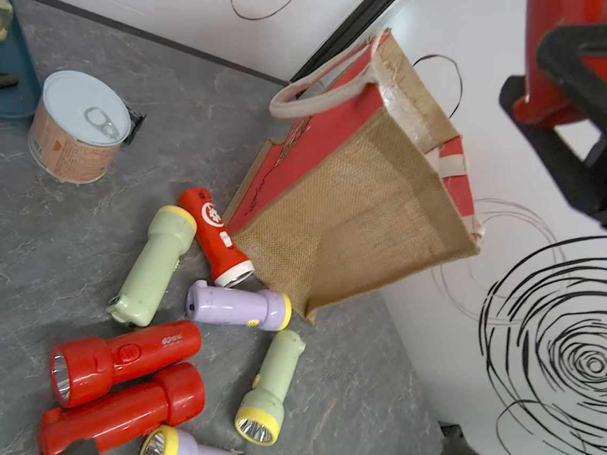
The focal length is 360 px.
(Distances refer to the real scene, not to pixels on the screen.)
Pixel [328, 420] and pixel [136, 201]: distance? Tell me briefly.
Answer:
roughly 0.345m
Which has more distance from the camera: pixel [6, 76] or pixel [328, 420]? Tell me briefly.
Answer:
Pixel [328, 420] is the farther one.
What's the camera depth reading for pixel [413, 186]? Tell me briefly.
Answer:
The depth is 0.376m.
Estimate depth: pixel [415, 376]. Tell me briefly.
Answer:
Somewhere near 0.645m.
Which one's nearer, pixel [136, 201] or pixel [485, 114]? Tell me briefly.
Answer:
Pixel [136, 201], I think.
